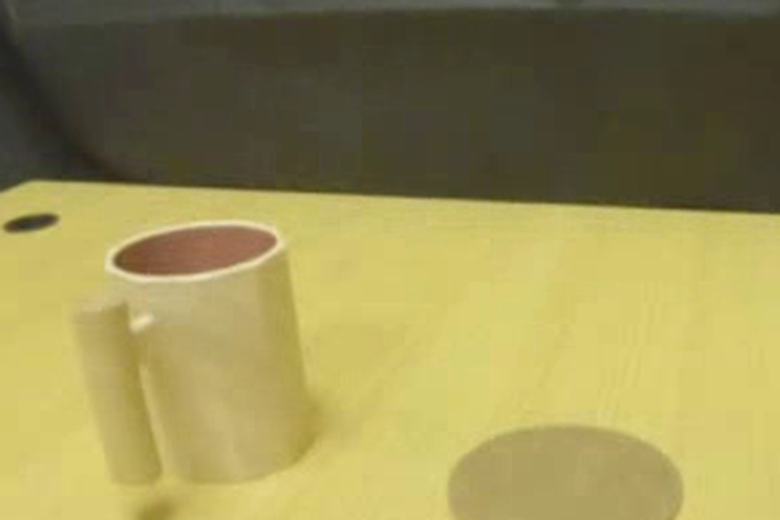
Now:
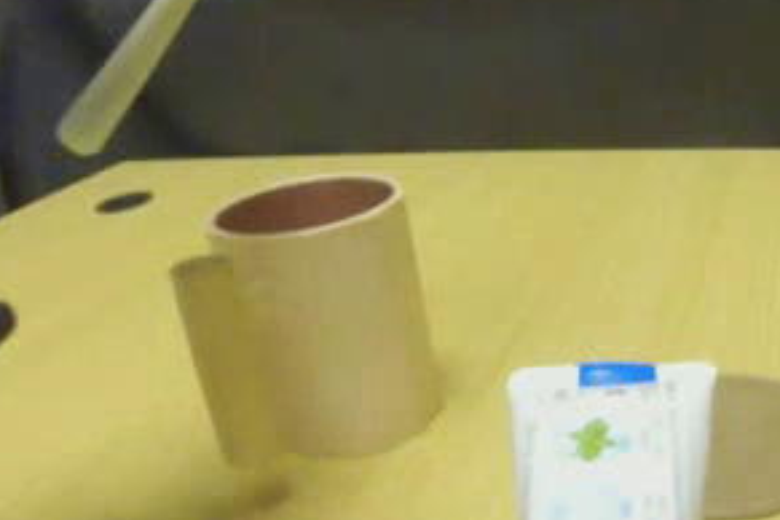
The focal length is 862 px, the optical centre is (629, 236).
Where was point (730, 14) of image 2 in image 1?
[617, 77]
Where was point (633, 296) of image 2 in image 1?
[500, 346]
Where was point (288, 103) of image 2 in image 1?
[191, 135]
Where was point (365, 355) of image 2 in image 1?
[241, 389]
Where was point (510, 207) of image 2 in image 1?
[392, 253]
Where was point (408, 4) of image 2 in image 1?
[312, 48]
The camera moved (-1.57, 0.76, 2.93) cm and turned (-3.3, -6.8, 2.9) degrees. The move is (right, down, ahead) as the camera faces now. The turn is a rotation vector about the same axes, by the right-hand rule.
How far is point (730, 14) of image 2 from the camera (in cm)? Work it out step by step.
In image 1: (617, 77)
Lens distortion: too large to triangulate
Estimated depth ≈ 64.9 cm
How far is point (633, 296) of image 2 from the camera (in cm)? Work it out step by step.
In image 1: (500, 346)
Lens distortion: too large to triangulate
Estimated depth ≈ 44.3 cm
